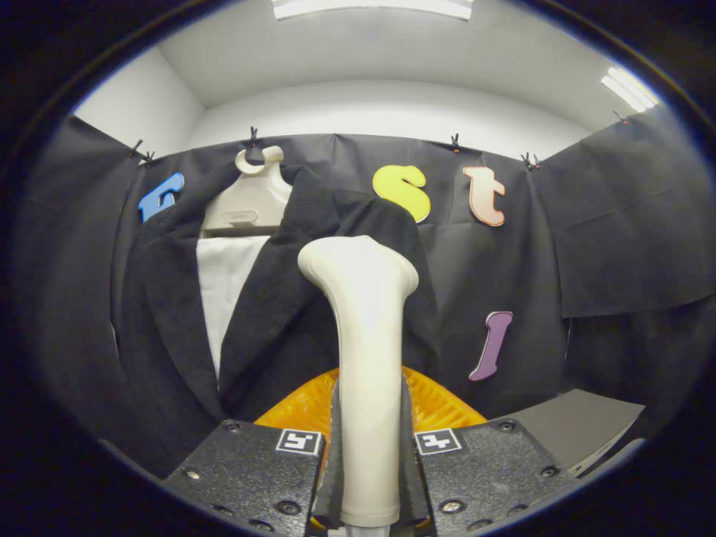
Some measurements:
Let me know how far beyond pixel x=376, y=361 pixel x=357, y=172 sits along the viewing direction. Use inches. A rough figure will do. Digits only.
25
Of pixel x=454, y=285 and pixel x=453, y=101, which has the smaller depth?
pixel x=454, y=285
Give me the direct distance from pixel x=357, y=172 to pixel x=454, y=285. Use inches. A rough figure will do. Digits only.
21
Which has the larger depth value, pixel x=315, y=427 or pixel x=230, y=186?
pixel x=230, y=186
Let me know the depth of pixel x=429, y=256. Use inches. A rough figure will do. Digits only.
27
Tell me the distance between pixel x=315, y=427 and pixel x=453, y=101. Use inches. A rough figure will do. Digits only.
64
